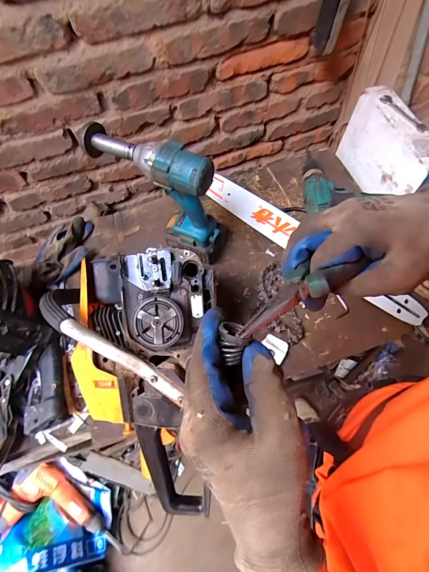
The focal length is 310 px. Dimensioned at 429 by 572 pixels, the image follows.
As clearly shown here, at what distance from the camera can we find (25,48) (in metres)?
0.546

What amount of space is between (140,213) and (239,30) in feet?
1.435

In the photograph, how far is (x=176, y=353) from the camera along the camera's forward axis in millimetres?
433

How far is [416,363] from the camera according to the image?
1.235 m

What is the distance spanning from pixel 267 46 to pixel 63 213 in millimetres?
684

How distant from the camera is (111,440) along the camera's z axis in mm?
528

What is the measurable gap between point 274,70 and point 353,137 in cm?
25.1

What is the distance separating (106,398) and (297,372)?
12.67 inches

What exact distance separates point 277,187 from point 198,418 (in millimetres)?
630

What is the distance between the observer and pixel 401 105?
2.087 feet

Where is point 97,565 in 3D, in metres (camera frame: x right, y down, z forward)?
(-0.403, 0.961, 1.049)

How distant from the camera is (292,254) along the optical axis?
0.273 metres

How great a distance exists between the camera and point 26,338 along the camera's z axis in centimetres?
53.2

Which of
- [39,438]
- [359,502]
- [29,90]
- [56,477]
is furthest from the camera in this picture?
[56,477]

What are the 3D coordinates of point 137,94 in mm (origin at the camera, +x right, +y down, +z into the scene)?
(-173, -428, 685)

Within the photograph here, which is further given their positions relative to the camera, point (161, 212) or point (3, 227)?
point (3, 227)

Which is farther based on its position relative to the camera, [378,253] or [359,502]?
[359,502]

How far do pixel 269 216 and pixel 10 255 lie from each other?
823 mm

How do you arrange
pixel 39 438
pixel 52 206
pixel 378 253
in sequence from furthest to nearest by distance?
1. pixel 52 206
2. pixel 39 438
3. pixel 378 253

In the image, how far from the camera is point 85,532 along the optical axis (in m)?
1.065

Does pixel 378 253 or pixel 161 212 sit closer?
pixel 378 253

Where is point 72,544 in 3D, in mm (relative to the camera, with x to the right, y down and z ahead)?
(-475, 863, 1021)

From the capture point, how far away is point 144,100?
703mm
